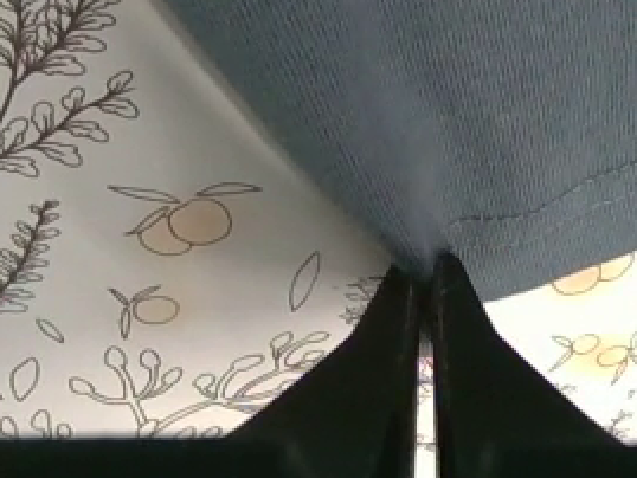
(1) depth from camera for the spot at pixel (x=612, y=370)
Use centimeters. Answer in a sentence.
Solution: The spot at pixel (x=612, y=370) is at a depth of 18.3 cm.
(2) Camera distance of the spot at pixel (x=399, y=370)? Use centimeters. Answer in a sentence.
Solution: The distance between the camera and the spot at pixel (x=399, y=370) comes out to 9.9 cm.
(3) How far is the spot at pixel (x=332, y=408) from where the picture was taken? Use centimeters. Answer in a sentence.
Solution: The estimated depth of the spot at pixel (x=332, y=408) from the camera is 8.8 cm.
(4) How far is the spot at pixel (x=230, y=270) located from the spot at pixel (x=614, y=105)? Use centimeters. Answer in a sentence.
Solution: Taking depth into account, the spot at pixel (x=230, y=270) and the spot at pixel (x=614, y=105) are 6.2 cm apart.
